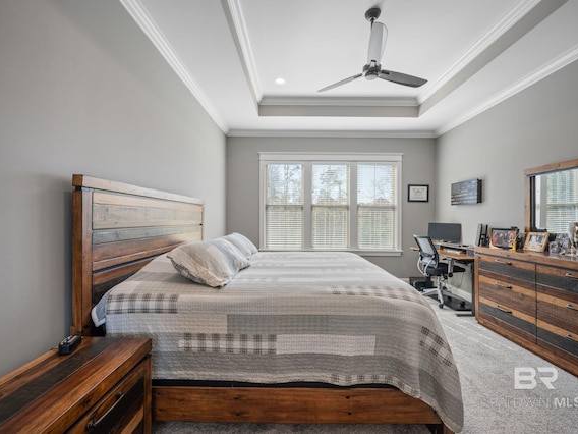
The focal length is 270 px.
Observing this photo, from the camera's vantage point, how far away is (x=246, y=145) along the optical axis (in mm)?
4781

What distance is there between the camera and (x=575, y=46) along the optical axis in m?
2.31

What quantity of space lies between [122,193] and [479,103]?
4257 millimetres

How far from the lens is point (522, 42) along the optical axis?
2.30 metres

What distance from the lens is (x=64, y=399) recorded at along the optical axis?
0.89m

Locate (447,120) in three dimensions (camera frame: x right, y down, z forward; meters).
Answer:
(2.48, -1.51, 4.22)

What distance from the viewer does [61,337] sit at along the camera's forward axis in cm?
134

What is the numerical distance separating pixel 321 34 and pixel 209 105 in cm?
167

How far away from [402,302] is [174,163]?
90.4 inches

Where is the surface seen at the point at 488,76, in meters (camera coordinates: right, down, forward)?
(2.15, -1.51, 2.89)

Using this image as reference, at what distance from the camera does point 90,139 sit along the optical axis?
1535mm

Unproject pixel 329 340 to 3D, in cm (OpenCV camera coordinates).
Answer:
(21, 66, 143)

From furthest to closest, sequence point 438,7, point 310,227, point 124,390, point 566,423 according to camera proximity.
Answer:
1. point 310,227
2. point 438,7
3. point 566,423
4. point 124,390

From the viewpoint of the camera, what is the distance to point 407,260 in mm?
4780

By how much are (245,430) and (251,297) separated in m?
0.73

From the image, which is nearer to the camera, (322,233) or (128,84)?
(128,84)

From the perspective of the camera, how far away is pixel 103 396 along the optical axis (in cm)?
101

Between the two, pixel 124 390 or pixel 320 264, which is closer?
pixel 124 390

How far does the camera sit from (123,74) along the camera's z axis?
1814mm

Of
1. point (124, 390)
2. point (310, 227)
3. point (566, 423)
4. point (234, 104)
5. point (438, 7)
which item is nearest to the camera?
point (124, 390)

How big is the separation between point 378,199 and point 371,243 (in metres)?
0.82

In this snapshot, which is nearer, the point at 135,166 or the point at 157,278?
the point at 157,278

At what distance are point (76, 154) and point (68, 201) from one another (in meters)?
0.26
